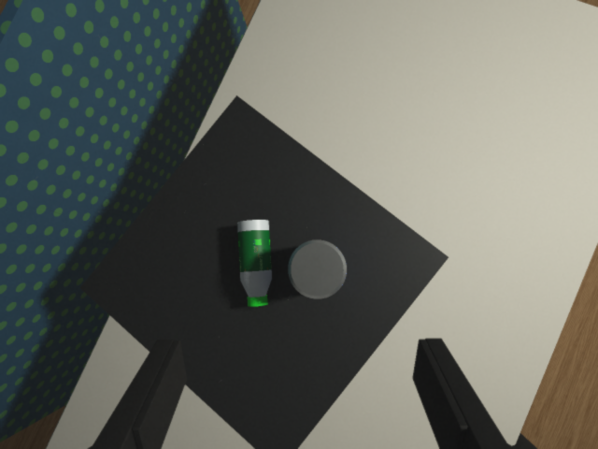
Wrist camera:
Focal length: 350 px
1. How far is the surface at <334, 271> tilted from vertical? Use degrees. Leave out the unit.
90
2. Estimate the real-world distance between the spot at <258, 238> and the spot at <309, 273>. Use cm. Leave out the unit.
11.2
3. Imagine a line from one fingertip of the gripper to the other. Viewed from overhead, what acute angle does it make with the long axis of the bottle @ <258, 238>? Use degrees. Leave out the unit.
86
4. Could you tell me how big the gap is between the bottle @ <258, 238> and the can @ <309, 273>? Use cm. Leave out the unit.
3.5
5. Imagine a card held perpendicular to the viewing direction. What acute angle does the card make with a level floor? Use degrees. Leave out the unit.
7
